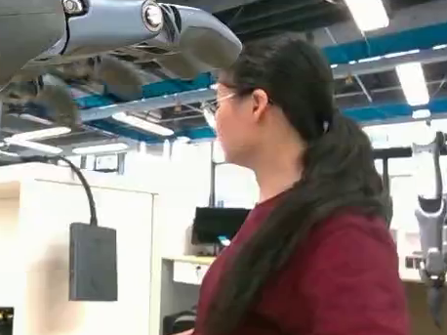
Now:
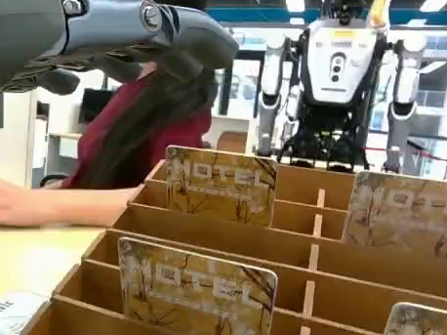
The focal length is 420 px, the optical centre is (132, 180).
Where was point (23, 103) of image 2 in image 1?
[140, 256]
